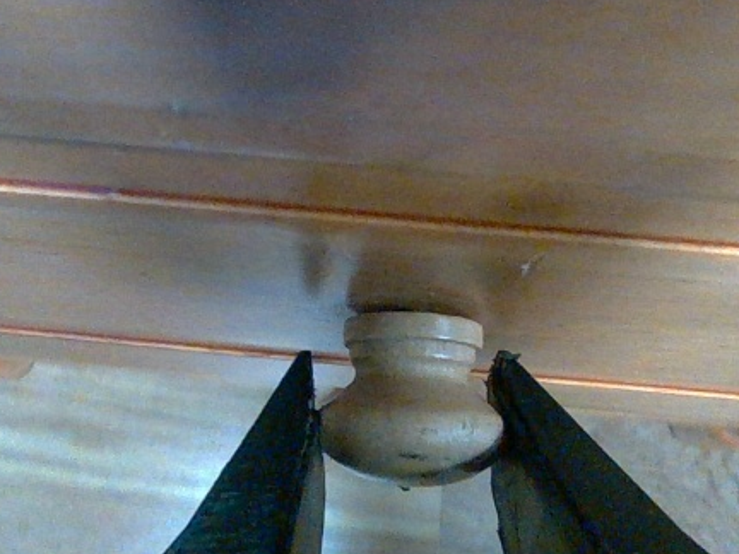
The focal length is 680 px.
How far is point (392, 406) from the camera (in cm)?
8.2
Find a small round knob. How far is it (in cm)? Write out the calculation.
Position in the image: (411, 423)
Endpoints: (412, 313), (412, 484)
Apparent size = 484 - 313 = 171 px
Actual size ≈ 2.1 cm
Distance = focal length * actual size / apparent size = 680 * 2.1 / 171 = 8.4 cm
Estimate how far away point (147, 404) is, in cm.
39.8
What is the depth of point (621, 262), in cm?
7.0
